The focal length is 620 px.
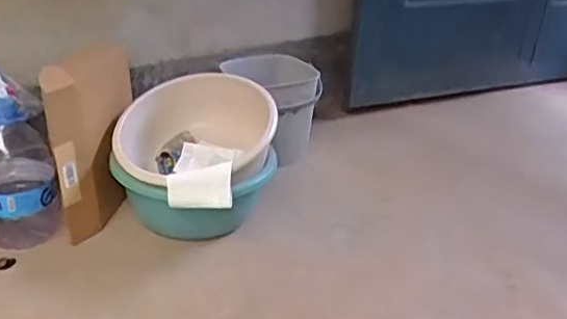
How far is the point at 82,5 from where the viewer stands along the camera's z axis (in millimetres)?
1275

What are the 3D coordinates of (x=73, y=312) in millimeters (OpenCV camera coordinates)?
(-393, 286, 1163)

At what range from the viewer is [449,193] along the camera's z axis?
63.14 inches

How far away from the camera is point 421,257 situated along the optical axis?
53.90 inches

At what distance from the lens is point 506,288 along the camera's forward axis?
1323 mm

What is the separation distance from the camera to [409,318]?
1242mm

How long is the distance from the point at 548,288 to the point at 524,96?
78.6 centimetres

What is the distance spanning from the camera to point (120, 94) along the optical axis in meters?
1.383

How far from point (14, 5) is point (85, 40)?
14.8cm

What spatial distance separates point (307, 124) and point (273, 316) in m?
0.539

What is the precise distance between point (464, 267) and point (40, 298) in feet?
2.855

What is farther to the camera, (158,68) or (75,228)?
(158,68)

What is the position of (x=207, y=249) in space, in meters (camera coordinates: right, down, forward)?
(-0.161, 0.192, 1.322)

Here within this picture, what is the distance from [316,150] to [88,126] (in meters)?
0.602

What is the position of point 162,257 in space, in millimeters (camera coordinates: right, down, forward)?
(-256, 208, 1322)

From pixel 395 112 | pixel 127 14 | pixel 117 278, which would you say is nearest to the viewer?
pixel 117 278

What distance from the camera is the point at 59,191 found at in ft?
4.270

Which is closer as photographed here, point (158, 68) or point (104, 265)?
point (104, 265)

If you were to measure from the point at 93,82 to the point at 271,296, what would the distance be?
0.588 metres

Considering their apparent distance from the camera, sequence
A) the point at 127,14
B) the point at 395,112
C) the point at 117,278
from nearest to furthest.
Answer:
the point at 117,278, the point at 127,14, the point at 395,112

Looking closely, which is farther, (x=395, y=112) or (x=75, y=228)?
(x=395, y=112)

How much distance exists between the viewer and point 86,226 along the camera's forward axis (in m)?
1.334

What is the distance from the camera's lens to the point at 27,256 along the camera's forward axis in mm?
1287
